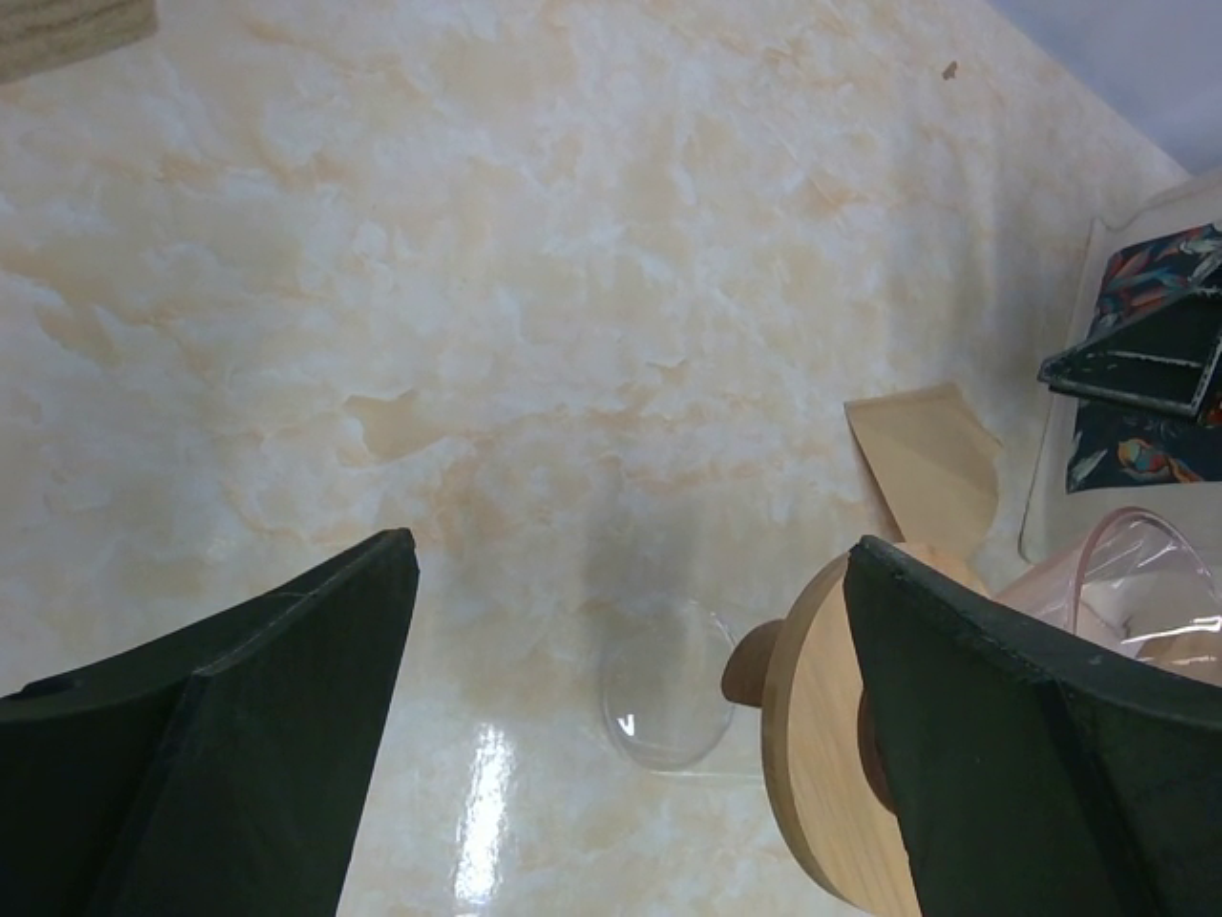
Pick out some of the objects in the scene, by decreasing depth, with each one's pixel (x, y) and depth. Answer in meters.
1. white tray: [1054, 518], 0.539 m
2. brown cardboard piece: [930, 459], 0.494 m
3. clear plastic cup: [663, 705], 0.364 m

